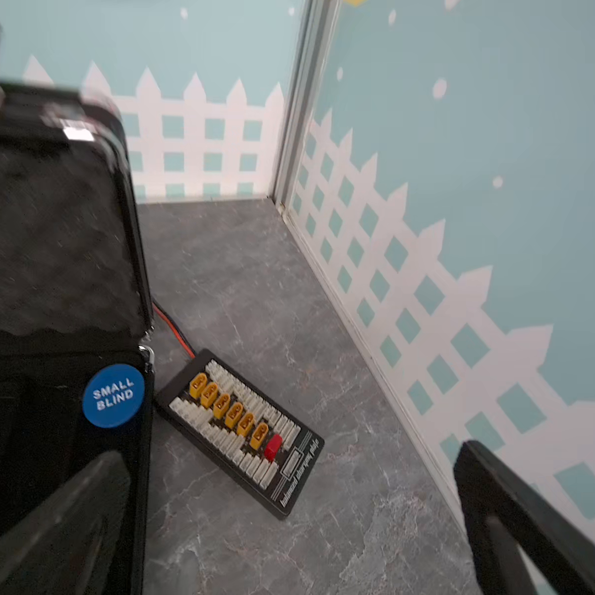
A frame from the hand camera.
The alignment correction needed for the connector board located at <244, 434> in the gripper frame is 40 mm to the left and 170 mm down.
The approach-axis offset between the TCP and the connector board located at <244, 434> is 164 mm.
